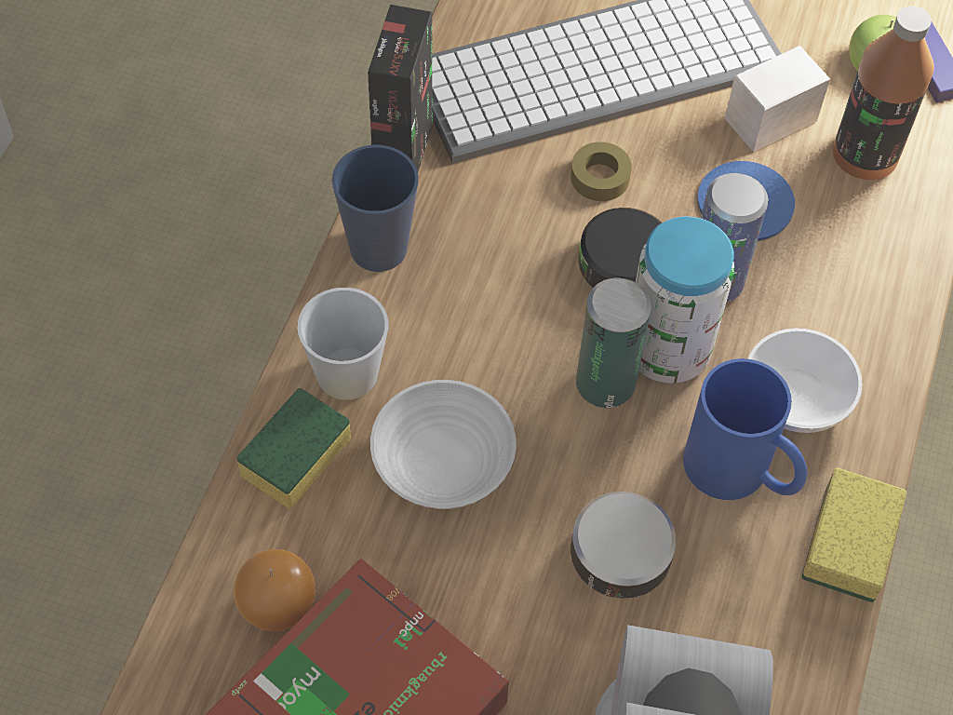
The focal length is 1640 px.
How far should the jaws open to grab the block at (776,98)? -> A grasp on the block at (776,98) requires a jaw opening of about 0.10 m.
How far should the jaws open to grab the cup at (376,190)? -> A grasp on the cup at (376,190) requires a jaw opening of about 0.07 m.
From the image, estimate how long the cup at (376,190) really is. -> The real-world length of the cup at (376,190) comes to approximately 0.12 m.
